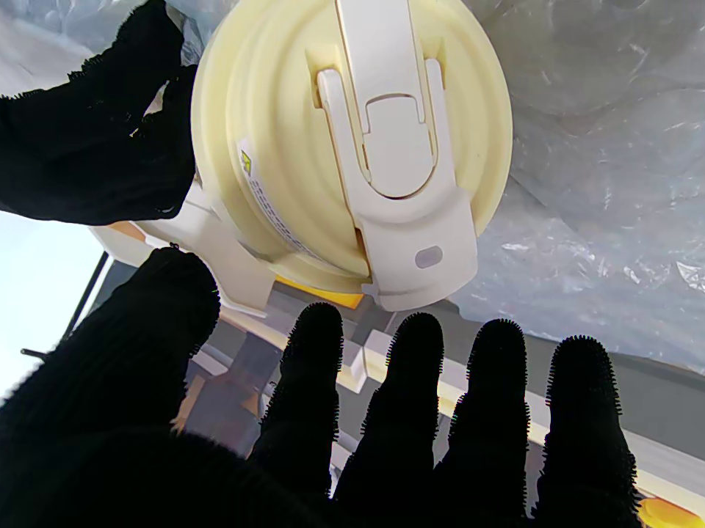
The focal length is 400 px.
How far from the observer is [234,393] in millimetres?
735

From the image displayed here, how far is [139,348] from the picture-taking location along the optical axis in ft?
0.221

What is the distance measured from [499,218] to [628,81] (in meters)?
0.129

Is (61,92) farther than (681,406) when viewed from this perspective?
No

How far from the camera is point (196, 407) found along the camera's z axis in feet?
2.536

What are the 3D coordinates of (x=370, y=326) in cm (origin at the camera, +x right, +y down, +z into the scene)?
(3.0, 10.1, 63.7)

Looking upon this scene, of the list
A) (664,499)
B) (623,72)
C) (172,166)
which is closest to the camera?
(623,72)

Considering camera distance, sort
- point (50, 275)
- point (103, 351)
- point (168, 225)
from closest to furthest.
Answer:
point (103, 351)
point (168, 225)
point (50, 275)

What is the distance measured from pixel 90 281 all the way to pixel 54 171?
105.2cm

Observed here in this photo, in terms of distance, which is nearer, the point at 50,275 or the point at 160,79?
the point at 160,79

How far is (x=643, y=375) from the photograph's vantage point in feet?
1.346

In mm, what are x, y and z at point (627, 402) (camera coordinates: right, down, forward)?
(295, 149, 407)

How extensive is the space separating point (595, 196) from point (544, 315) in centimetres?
27.7

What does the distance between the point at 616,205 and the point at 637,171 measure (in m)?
0.031

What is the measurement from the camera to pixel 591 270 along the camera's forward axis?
261 mm

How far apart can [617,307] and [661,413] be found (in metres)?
0.181

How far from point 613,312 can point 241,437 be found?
1.955 feet

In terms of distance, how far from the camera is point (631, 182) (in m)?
0.159

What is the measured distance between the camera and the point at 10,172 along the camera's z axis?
0.164m

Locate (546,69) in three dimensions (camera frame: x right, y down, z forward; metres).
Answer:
(0.062, -0.062, 0.126)

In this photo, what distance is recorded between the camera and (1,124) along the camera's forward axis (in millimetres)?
154

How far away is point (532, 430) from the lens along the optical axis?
1.446 feet
